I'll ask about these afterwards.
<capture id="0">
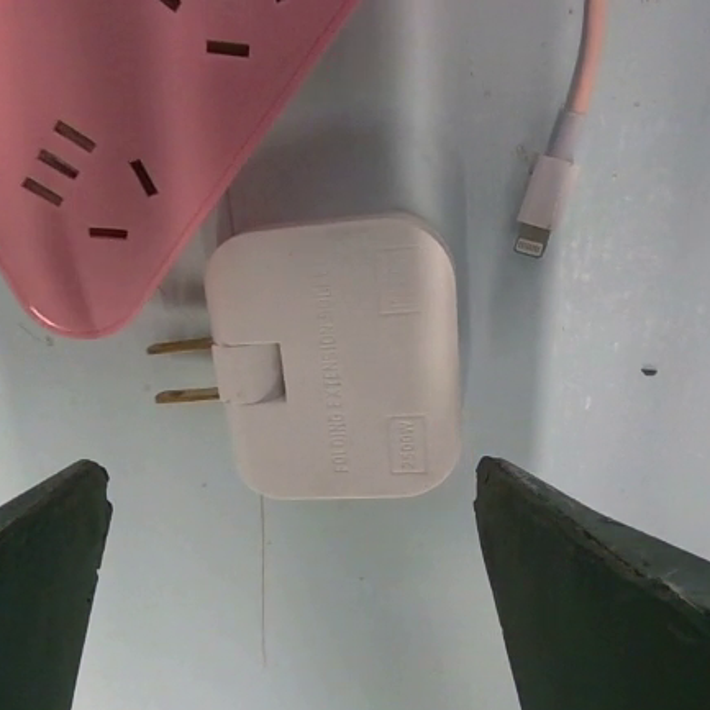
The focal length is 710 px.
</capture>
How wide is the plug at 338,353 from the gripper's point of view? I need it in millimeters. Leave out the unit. 55
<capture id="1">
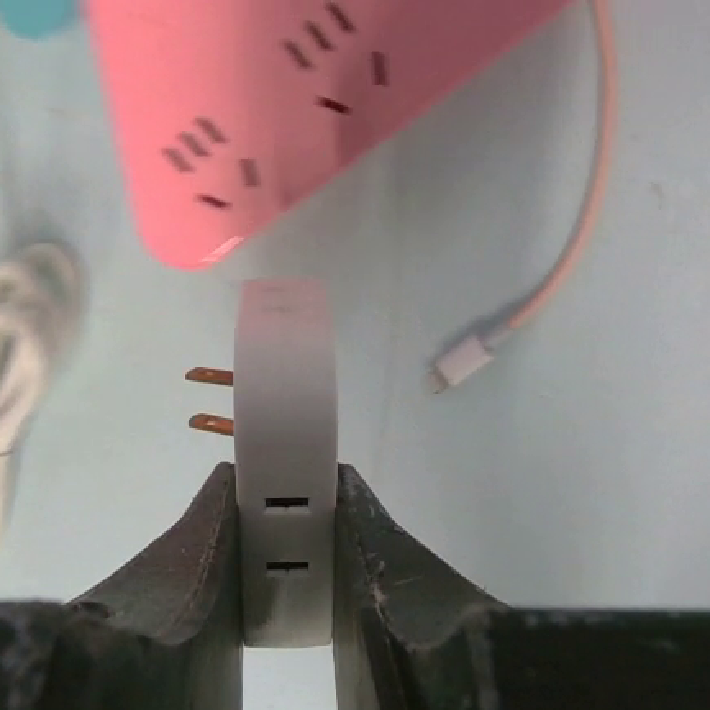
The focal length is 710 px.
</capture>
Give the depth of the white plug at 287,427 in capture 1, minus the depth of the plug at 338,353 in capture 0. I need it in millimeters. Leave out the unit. -43
